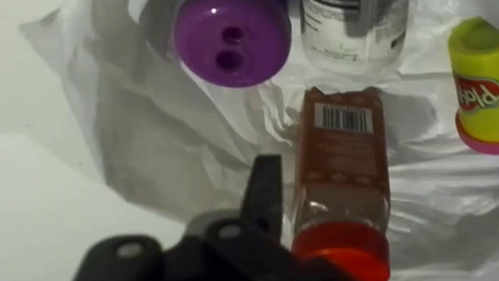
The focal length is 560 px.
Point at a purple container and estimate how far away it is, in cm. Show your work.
Location: (231, 21)
Opposite edges: (182, 4), (287, 11)
Size in the image = √((287 − 182)² + (11 − 4)²) = 105 px
True size ≈ 4.0 cm
Distance = focal length × true size ÷ size in the image = 560 × 4.0 ÷ 105 = 21.3 cm
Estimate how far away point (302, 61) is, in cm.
28.9
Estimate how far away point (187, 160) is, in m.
0.270
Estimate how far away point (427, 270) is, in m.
0.301
